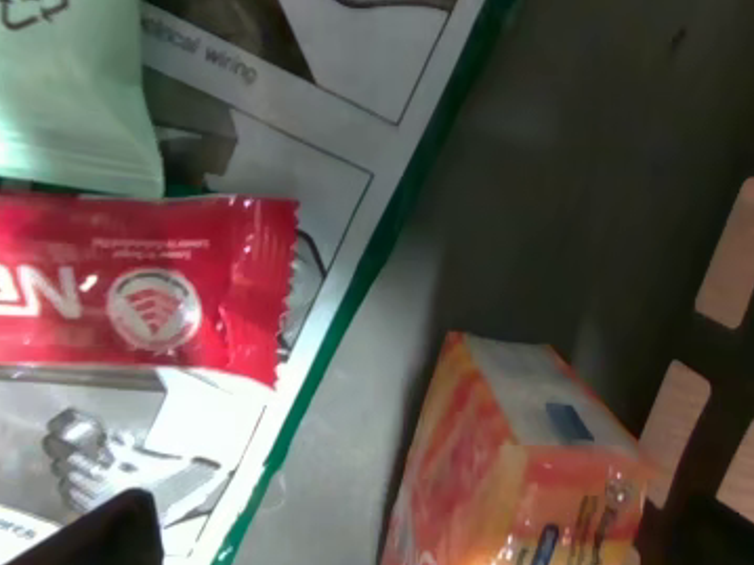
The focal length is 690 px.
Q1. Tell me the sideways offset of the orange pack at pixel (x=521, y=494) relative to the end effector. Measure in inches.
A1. 0.7 right

